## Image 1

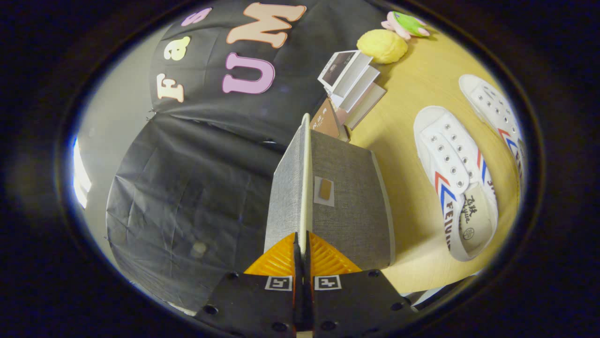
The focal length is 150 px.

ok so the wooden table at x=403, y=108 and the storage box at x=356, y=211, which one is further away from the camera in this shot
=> wooden table
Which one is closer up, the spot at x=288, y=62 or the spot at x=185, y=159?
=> spot at x=288, y=62
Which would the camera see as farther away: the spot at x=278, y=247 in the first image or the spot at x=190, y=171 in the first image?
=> spot at x=190, y=171 in the first image
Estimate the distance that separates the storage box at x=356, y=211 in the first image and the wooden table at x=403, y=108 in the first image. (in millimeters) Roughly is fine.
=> 266
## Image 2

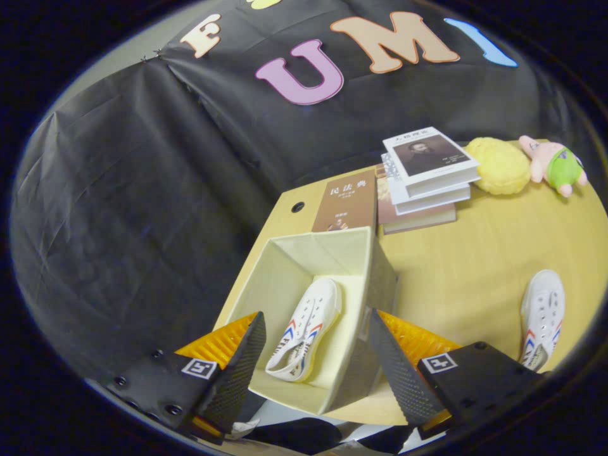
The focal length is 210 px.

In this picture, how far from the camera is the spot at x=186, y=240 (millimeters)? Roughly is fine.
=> 765
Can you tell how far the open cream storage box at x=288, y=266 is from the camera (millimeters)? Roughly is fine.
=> 404
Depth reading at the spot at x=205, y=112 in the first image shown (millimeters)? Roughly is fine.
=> 888
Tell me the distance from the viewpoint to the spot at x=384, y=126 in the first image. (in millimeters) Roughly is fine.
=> 300
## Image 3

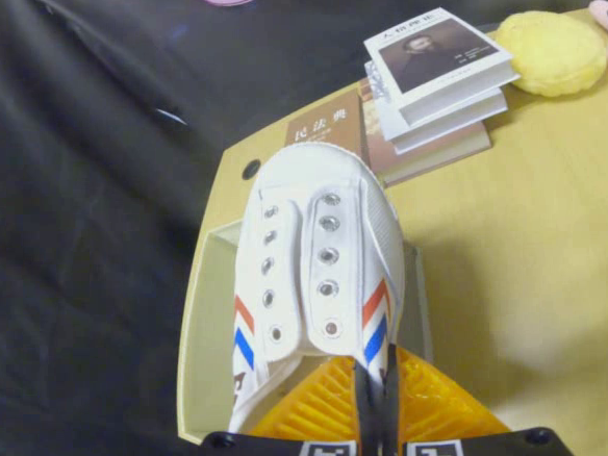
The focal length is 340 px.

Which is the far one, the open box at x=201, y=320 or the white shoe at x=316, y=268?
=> open box
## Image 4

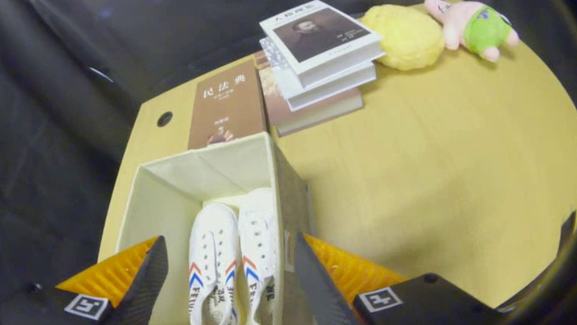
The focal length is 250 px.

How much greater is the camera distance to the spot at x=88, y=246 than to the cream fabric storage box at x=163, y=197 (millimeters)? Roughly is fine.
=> 274
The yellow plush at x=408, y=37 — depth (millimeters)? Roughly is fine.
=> 377
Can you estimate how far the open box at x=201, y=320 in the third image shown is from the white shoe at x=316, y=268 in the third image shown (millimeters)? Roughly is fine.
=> 258
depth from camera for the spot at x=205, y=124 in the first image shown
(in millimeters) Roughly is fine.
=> 962
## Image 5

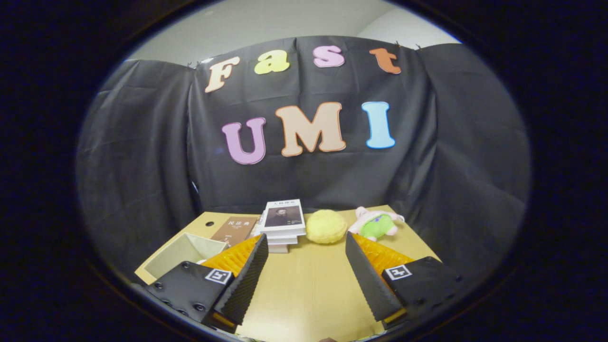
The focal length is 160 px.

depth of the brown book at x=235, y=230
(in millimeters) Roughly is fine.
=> 637
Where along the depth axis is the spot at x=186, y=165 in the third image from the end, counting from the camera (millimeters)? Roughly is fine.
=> 1026
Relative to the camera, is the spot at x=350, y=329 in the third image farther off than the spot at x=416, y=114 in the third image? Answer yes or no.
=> No
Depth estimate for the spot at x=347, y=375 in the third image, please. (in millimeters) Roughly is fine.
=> 120
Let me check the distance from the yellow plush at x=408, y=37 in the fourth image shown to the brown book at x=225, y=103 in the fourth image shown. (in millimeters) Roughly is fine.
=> 411
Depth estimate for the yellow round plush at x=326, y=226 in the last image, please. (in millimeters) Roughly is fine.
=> 554
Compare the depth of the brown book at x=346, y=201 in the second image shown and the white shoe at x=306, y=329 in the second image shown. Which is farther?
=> brown book
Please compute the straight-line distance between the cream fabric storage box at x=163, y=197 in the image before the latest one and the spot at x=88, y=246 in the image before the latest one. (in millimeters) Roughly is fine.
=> 607
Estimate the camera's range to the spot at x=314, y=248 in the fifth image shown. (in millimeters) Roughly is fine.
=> 546
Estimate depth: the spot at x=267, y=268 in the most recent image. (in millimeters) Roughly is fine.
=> 445
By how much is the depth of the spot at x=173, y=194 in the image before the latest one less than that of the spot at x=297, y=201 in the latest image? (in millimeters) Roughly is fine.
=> 408
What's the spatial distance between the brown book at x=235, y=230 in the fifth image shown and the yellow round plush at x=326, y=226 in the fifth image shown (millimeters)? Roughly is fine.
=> 422
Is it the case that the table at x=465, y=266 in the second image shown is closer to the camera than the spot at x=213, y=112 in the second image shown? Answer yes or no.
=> Yes
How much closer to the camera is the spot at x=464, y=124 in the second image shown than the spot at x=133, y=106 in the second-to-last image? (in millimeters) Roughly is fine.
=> 408
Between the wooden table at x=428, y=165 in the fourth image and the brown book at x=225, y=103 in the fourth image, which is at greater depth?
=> brown book
